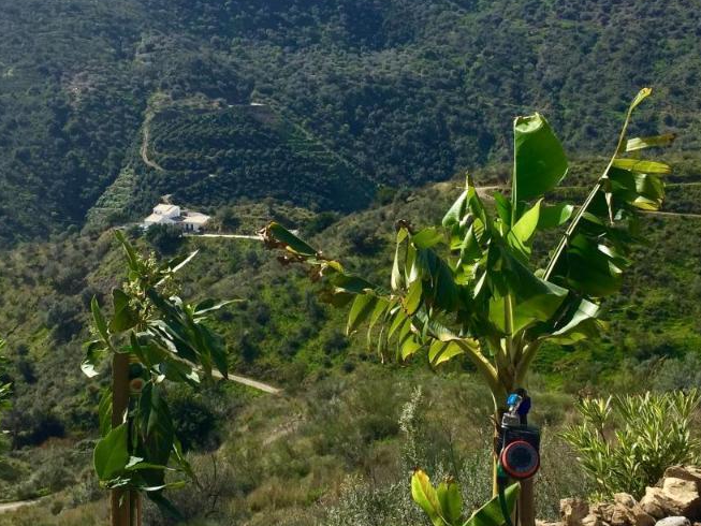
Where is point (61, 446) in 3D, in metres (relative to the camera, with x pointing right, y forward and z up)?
(-7.78, 23.65, -4.93)

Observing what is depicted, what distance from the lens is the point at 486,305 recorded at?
10.6 ft

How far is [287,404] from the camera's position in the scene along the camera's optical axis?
68.2 ft

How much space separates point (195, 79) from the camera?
192ft

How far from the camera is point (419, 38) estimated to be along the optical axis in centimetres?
7042

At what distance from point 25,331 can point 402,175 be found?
27.1 m

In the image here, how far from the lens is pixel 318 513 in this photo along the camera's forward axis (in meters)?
9.47

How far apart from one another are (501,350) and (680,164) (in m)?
33.6

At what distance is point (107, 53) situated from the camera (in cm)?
5984

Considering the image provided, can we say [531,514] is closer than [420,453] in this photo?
Yes

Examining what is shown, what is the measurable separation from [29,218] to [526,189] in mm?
44023

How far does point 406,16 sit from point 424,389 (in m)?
62.8

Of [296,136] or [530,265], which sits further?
[296,136]

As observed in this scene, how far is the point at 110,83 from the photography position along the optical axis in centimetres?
5560

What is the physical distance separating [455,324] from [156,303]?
1.34 meters

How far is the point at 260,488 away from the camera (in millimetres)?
13942

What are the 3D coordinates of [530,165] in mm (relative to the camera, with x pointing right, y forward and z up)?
(758, 3624, 408)

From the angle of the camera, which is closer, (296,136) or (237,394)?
(237,394)

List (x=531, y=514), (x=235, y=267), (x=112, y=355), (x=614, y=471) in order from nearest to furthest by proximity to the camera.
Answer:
1. (x=112, y=355)
2. (x=531, y=514)
3. (x=614, y=471)
4. (x=235, y=267)

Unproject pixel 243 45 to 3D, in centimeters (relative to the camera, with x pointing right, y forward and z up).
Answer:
(-863, 6967, 1751)

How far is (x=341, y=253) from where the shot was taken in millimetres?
26414

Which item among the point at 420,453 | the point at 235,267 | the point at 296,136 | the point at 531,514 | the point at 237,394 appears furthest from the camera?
the point at 296,136

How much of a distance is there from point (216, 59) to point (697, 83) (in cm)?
3293
